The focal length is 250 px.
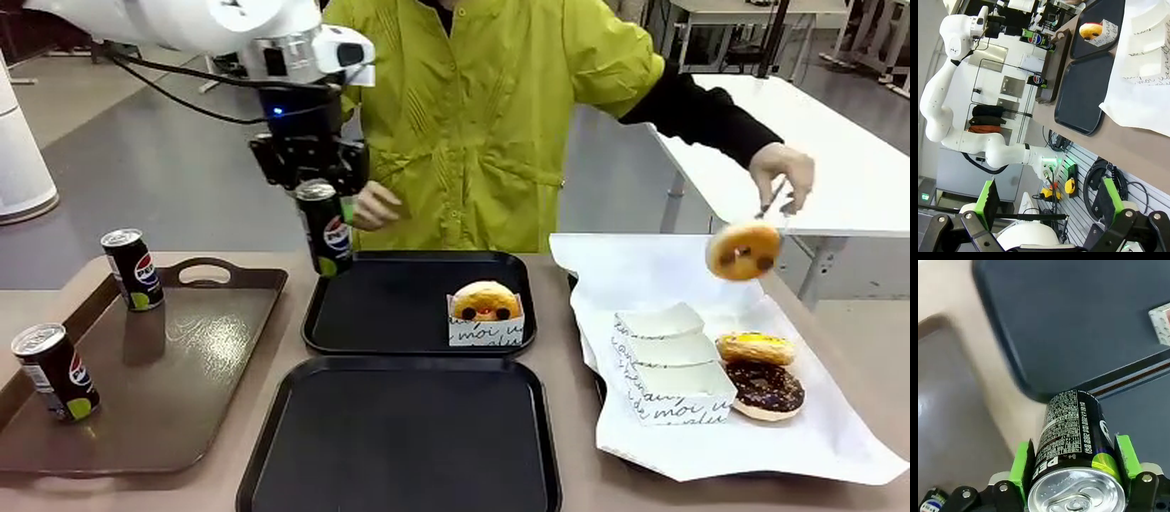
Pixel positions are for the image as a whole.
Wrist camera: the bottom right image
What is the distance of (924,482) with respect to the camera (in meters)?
0.42

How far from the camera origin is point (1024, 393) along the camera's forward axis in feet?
1.18

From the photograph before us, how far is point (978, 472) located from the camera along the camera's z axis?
40.6cm

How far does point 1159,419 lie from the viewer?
0.36 meters

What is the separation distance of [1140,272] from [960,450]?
15.50 inches

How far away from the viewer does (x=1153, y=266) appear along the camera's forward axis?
0.30 meters

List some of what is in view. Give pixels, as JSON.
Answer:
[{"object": "can", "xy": [1071, 427]}]

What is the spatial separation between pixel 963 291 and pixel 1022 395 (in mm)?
175

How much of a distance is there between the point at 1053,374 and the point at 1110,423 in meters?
0.12

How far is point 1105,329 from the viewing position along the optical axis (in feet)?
1.09

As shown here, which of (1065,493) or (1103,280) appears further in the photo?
(1103,280)

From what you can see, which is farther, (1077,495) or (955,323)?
(955,323)

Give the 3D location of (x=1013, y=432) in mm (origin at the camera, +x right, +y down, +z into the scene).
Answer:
(-49, 72, 384)

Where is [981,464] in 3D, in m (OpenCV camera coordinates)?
(-0.108, 0.131, 0.400)

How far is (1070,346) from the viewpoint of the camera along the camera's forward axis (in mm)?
340

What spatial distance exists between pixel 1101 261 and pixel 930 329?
26.4 cm

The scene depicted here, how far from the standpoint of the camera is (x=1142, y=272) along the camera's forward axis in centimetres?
30.5
